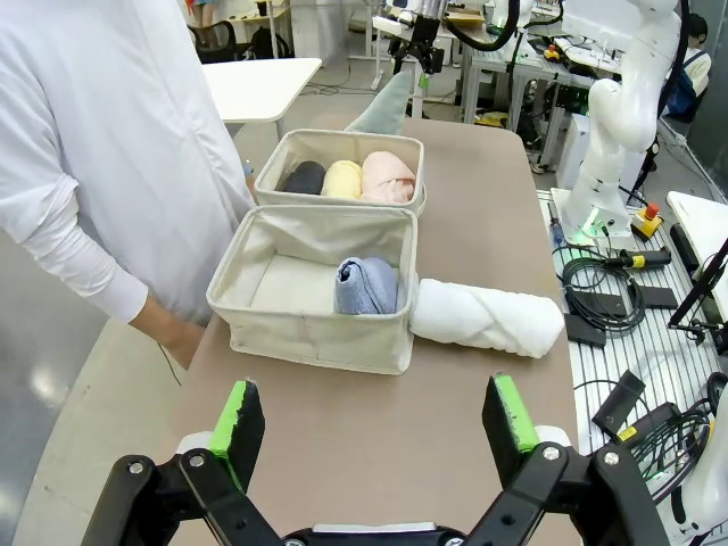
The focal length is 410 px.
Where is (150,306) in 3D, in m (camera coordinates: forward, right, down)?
(0.651, -0.369, 0.048)

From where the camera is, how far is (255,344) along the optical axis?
60.0cm

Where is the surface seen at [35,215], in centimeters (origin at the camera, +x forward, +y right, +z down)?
(43.7, -45.2, -8.7)

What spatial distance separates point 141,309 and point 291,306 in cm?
26.1

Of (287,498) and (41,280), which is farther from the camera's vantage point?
(41,280)

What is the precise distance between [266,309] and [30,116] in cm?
42.8

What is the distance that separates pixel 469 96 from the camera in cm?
218.3

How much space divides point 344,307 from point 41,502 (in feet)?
5.438

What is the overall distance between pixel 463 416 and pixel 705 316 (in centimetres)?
81.3

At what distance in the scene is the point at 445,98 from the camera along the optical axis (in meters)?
3.105

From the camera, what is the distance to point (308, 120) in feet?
10.051

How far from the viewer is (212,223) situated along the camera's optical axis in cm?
72.8

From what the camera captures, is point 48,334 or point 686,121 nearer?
point 48,334

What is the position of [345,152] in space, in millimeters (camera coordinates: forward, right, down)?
(830, -37, -261)

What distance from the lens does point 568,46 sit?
2012 millimetres

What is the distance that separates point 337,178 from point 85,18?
0.531 meters

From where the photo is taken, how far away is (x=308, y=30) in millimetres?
3657

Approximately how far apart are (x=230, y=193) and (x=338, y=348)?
0.394 m

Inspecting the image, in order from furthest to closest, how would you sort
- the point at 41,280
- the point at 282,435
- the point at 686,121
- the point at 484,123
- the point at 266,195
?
the point at 686,121
the point at 484,123
the point at 41,280
the point at 266,195
the point at 282,435

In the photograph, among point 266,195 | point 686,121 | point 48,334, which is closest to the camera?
point 266,195

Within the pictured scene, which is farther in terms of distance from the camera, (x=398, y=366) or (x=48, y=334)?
(x=48, y=334)

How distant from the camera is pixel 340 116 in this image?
1131mm

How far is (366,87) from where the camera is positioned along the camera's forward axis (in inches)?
138.82
